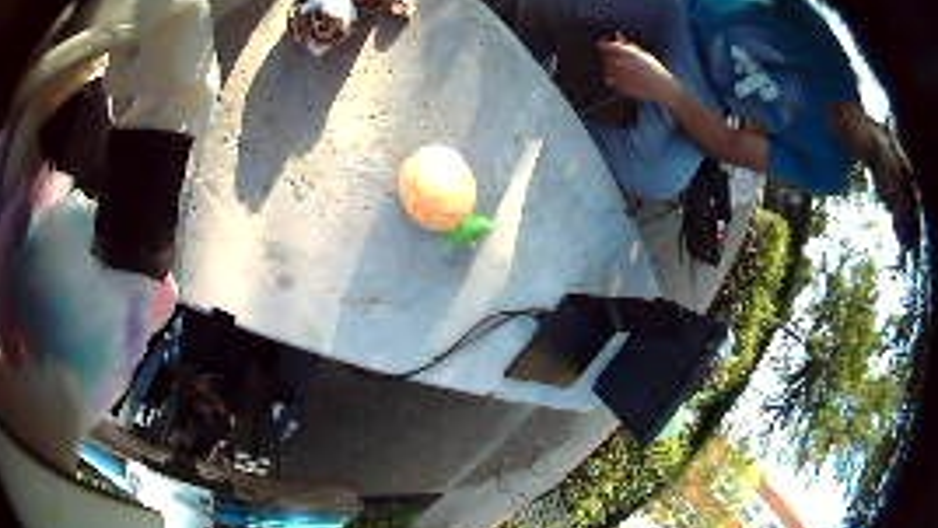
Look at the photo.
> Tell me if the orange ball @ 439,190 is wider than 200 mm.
No.
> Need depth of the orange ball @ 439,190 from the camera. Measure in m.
0.276 m.
